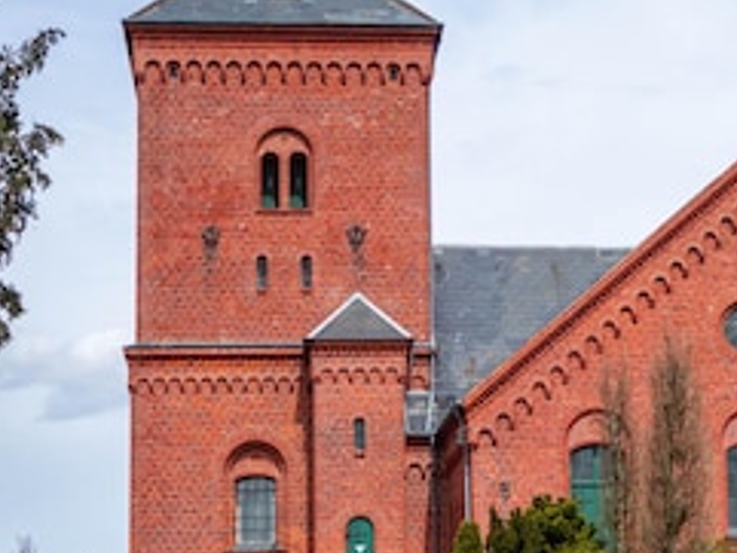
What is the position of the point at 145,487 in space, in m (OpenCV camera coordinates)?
(-4.68, 4.44, 40.37)

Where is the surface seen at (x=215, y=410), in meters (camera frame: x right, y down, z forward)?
(-3.25, 2.87, 40.66)

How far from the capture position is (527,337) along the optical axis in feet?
141

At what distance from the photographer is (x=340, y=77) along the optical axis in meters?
42.1

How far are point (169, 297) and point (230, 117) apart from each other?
14.0ft

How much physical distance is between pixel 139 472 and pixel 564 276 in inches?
445

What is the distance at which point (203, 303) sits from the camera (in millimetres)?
41243

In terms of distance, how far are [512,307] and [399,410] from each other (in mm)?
5349

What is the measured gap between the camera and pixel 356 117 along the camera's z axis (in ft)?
138

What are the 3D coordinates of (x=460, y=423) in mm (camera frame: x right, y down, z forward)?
(1938, 3074, 39056)

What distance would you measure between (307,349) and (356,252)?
269 cm

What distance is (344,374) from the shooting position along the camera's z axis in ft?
131

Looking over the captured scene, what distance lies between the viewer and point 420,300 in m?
41.4

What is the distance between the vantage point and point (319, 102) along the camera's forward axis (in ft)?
138

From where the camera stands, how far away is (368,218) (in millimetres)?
41678

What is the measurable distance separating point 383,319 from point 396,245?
6.65ft

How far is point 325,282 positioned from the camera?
41.5 meters

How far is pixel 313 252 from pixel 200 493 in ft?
19.0
